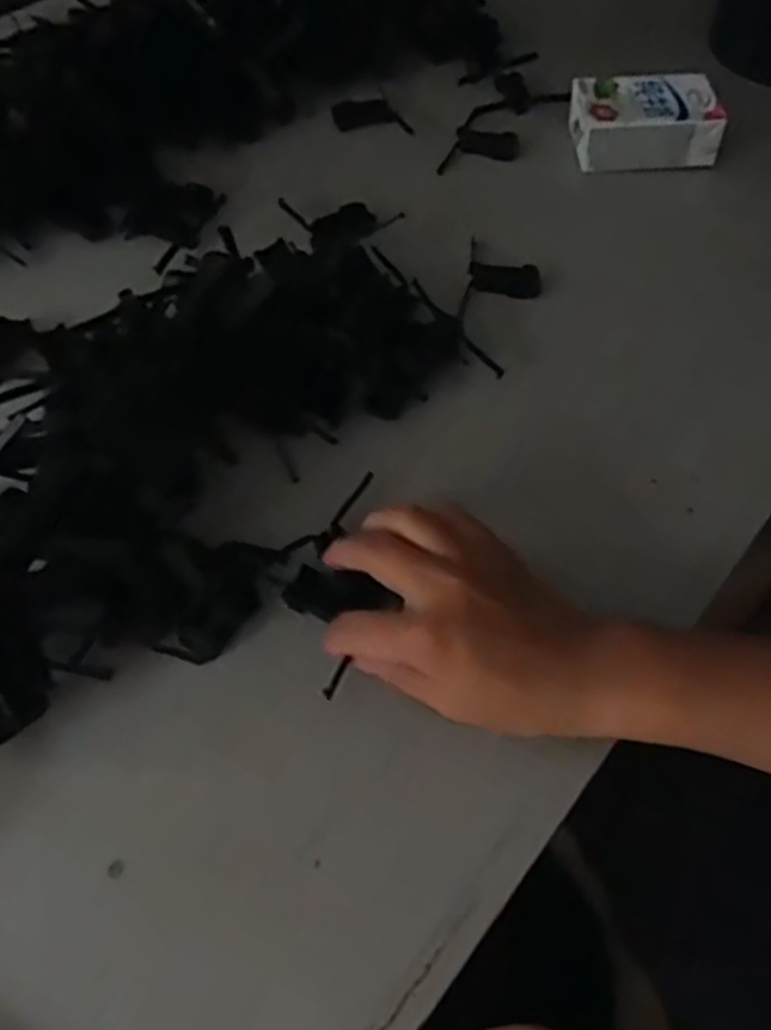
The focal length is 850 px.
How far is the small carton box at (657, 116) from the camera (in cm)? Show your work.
Edge pixels: (568, 123), (727, 116)
Physical span ≈ 12.3 cm
Apparent span = √((727 - 568)² + (123 - 116)²) = 159 px
Distance from the camera = focal length · physical span / apparent span = 850 · 12.3 / 159 = 65.8 cm
